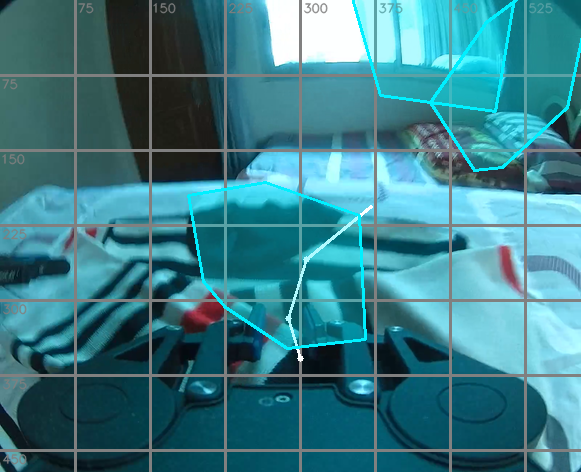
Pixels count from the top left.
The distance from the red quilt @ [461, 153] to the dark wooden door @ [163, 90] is 74.9 in.
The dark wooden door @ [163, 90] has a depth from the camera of 61.5 in.
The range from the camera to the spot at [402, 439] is 1.6 in.
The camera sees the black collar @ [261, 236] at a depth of 9.8 in.
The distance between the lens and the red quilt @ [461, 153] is 35.2 in.
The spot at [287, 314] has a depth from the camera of 7.0 in.
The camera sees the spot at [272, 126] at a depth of 64.2 in.
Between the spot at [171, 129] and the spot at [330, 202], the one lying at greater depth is the spot at [171, 129].
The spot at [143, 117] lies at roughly 67.0 in from the camera.
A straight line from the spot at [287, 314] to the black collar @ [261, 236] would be 3.7 in long.
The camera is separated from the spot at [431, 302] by 6.2 in.
